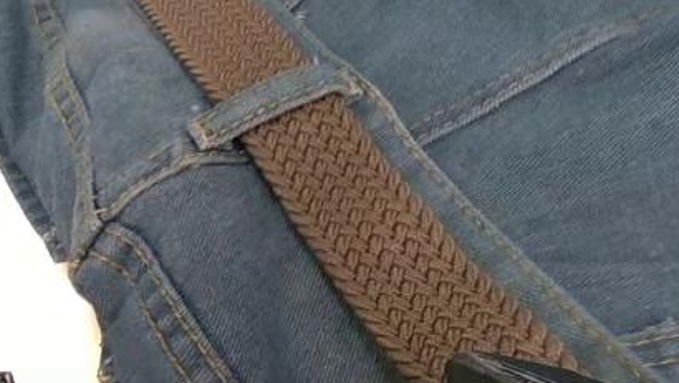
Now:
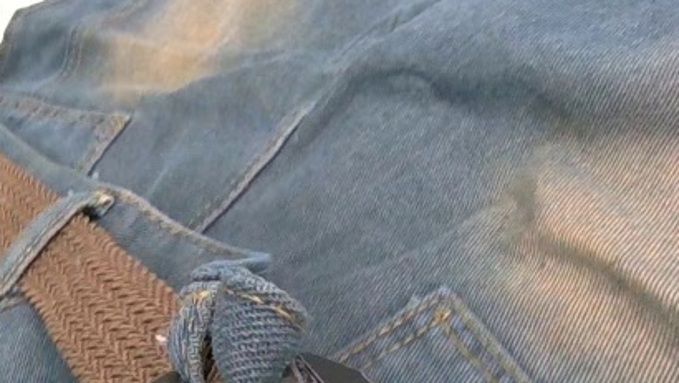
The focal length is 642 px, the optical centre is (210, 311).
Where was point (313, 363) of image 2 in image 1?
on the gripper
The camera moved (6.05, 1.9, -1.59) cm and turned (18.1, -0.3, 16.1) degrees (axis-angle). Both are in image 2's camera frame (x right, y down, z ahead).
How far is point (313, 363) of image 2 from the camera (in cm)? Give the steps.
In image 1: it moves with the camera, so can't triangulate
Estimated depth ≈ 8.4 cm
